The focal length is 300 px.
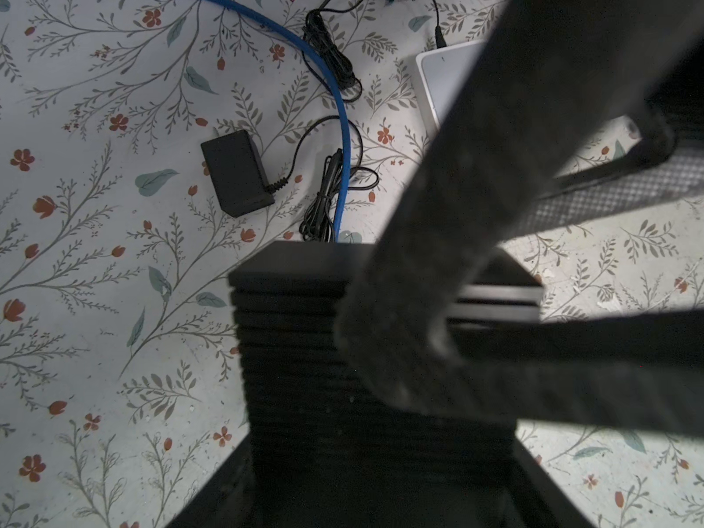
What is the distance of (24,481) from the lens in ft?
0.751

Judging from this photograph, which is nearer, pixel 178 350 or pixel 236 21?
pixel 178 350

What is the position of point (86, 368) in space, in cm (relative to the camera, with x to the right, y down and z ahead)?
(-19.4, 7.2, 23.6)

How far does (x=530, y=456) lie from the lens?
0.232 ft

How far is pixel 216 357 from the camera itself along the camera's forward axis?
23.5 centimetres

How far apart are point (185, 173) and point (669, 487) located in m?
0.456

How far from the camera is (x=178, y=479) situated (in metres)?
0.226

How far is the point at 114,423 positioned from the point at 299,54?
1.009 feet

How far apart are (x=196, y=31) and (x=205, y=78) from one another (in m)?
0.042

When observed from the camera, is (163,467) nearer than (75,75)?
Yes

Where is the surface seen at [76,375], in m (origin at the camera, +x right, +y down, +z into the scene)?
(-0.201, 0.077, 0.236)

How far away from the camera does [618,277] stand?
0.768ft

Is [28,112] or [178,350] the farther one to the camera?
[28,112]

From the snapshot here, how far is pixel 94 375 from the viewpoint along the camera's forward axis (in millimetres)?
235

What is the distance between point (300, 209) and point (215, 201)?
67 millimetres

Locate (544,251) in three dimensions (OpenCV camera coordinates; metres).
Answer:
(0.164, -0.010, 0.238)

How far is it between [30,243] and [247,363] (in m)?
0.282

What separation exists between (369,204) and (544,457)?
234 millimetres

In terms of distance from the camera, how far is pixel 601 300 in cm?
23.3

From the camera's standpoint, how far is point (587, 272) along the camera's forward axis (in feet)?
0.772

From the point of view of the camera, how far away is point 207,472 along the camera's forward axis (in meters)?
0.226
